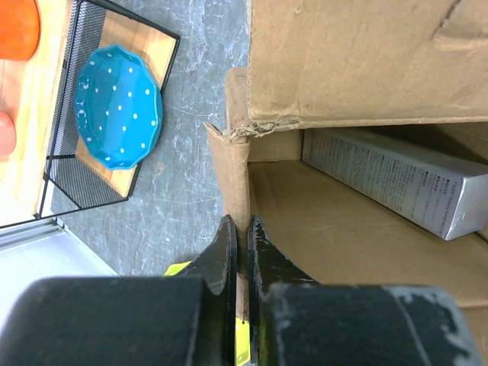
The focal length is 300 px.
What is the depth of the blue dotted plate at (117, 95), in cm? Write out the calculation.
True size ≈ 19.2 cm
Edges: (118, 46), (118, 168)
Size in the image = 168 − 46 = 122 px
Distance = focal length × true size / size in the image = 300 × 19.2 / 122 = 47.2 cm
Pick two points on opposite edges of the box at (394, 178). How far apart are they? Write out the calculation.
True size ≈ 5.2 cm
Edges: (386, 207), (406, 141)
Size in the image = √((406 − 386)² + (207 − 141)²) = 69 px
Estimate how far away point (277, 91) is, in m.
0.092
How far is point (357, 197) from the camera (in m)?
0.249
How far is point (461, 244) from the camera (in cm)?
19.3
